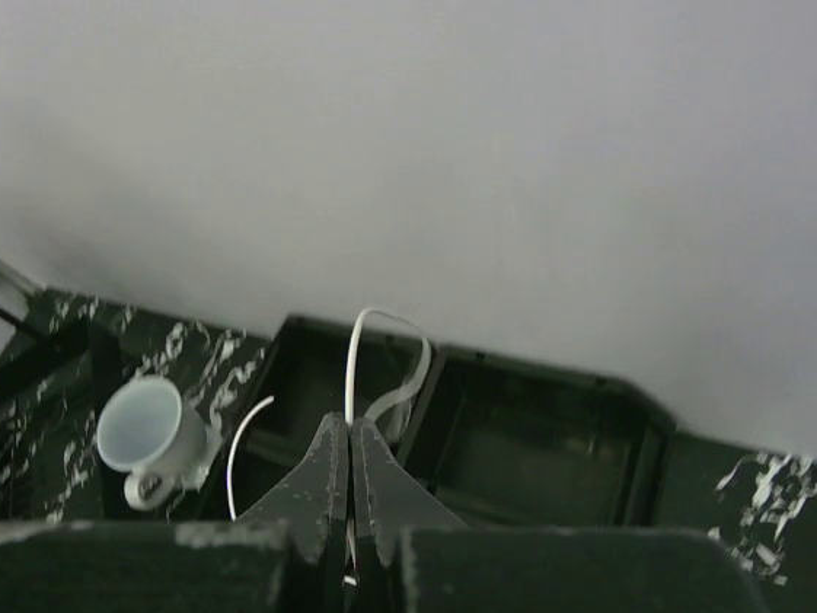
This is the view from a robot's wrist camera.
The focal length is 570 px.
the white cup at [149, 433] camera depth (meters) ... 0.517
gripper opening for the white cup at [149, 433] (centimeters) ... 8.0
